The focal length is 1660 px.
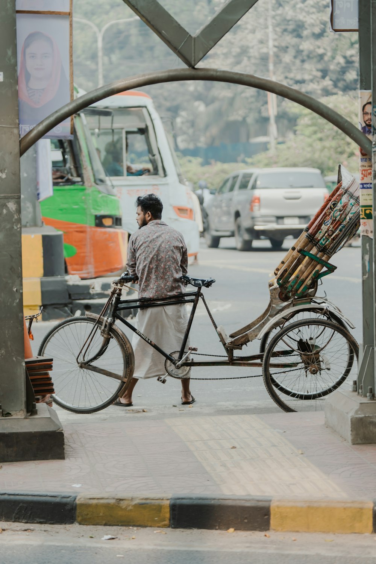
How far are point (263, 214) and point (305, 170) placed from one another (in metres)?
2.27

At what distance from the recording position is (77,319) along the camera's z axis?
12.6m

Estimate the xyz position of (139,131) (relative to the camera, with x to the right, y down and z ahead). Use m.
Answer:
(-0.87, -2.68, 29.42)

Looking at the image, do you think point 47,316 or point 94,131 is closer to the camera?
point 47,316

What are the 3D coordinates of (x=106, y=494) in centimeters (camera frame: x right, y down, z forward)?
(-41, 106, 827)

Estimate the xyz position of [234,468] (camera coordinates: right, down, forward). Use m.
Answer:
(0.26, 1.03, 9.12)

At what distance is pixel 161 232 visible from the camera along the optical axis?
41.3 feet

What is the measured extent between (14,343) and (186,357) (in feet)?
9.94

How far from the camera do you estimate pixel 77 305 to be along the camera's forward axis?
20.9 meters

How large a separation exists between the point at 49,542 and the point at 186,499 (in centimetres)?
74

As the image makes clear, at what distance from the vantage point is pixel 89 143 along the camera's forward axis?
25312mm

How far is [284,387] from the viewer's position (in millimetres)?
12539

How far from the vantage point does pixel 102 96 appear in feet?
31.5

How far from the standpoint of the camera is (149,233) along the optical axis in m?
12.6

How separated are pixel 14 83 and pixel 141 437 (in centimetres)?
243

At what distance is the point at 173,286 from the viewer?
12.5 meters

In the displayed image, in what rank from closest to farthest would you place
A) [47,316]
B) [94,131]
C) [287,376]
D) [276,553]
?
[276,553]
[287,376]
[47,316]
[94,131]

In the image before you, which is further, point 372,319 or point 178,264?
point 178,264

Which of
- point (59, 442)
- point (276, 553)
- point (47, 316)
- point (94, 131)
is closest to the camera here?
point (276, 553)

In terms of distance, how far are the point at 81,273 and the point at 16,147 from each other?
45.7 feet

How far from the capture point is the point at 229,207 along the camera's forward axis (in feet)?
147

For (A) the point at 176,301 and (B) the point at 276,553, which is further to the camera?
(A) the point at 176,301

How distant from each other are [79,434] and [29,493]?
2208 mm
